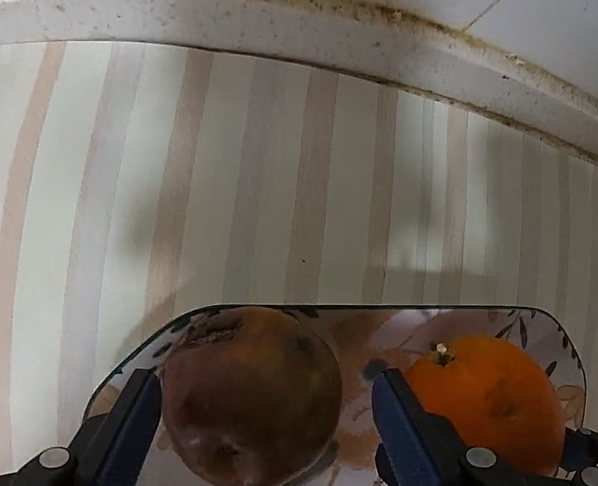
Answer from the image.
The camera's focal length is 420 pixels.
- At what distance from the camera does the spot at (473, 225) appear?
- 21.8 cm
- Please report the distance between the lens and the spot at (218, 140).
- 18.9 cm
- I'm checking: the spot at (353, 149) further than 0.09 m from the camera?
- yes
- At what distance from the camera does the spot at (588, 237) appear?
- 24.2 cm
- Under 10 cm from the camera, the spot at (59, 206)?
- no
